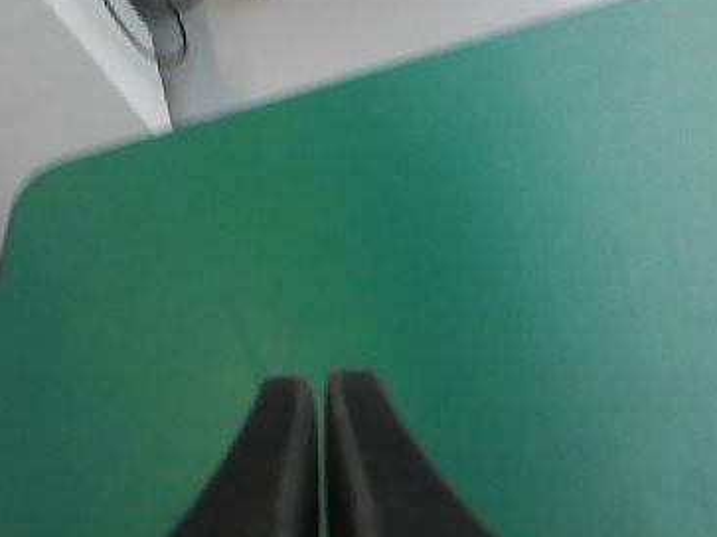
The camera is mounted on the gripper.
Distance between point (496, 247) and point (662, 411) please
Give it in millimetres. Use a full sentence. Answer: From point (496, 247) to point (662, 411) it is 109 millimetres.
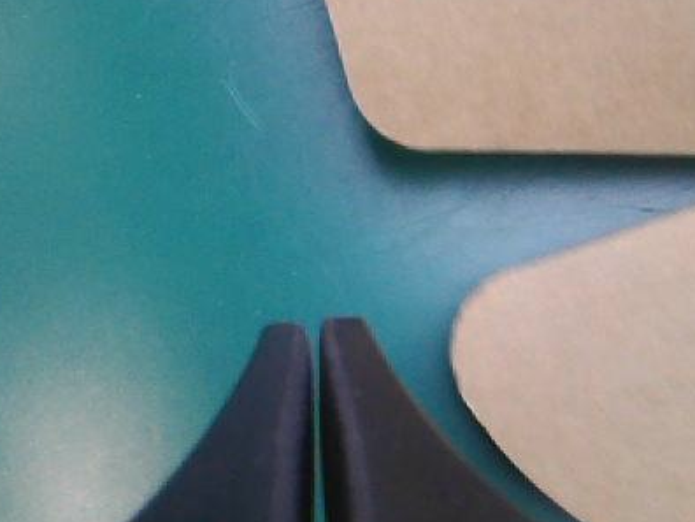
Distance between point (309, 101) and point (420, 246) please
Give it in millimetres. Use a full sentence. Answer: From point (309, 101) to point (420, 246) it is 49 millimetres.
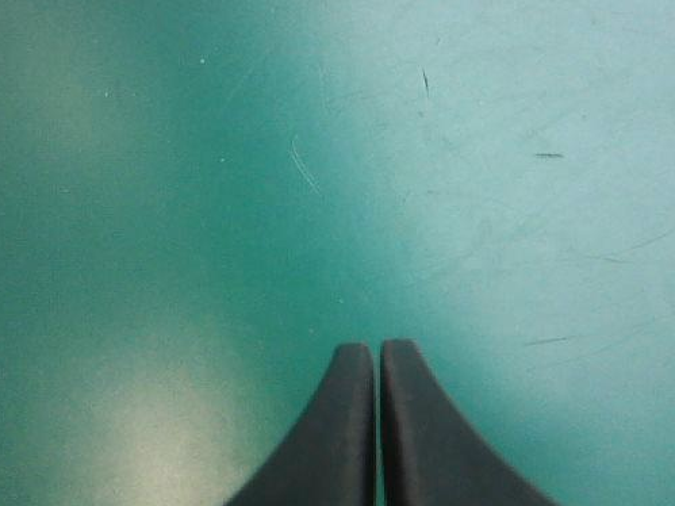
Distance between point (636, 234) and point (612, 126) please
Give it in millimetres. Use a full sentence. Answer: From point (636, 234) to point (612, 126) it is 38 millimetres.
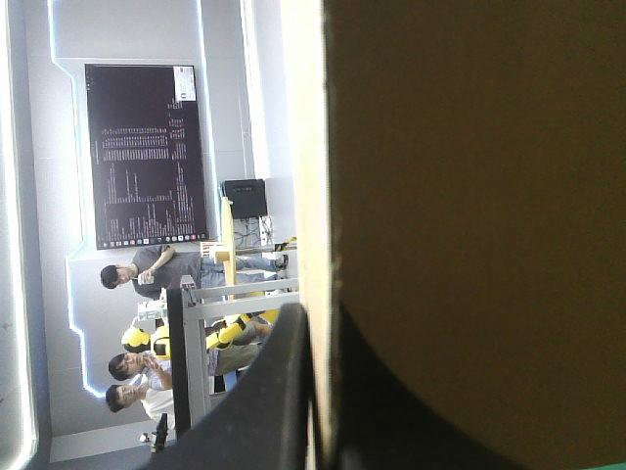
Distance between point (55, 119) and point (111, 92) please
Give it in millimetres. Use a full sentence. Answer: From point (55, 119) to point (111, 92) it is 620 millimetres.
